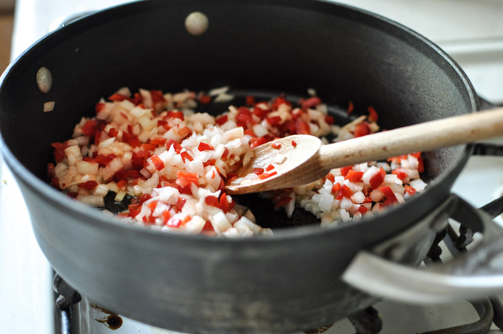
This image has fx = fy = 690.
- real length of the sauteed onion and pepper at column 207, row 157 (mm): 220
